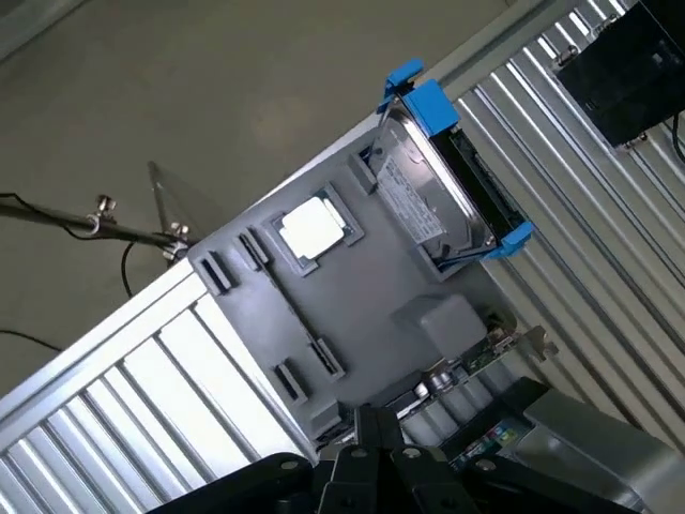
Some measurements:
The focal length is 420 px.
> How much distance separates the camera from the point at (452, 443)? I need it in centimetres. A rough figure will do.
Roughly 35 cm
> Quick one: depth of the point at (503, 26)? I need it in centimetres. A rough figure will do.
Roughly 39 cm
> Tell me the distance between the camera and the point at (373, 321). I need it in centimetres. A rough figure will do.
Roughly 36 cm
> Which would the camera see as farther away: the point at (55, 484) or the point at (122, 39)?
The point at (122, 39)
> What is the distance between the camera and the point at (653, 235)? I need it in centimetres. A rough figure will do.
Roughly 38 cm
> What's the straight distance from the point at (503, 26) over to the point at (653, 235)? I need it in centimetres. A rough figure will do.
Roughly 24 cm
> Estimate how far from the lens the point at (534, 288) is. I need it in centimetres. A rough figure will do.
Roughly 38 cm
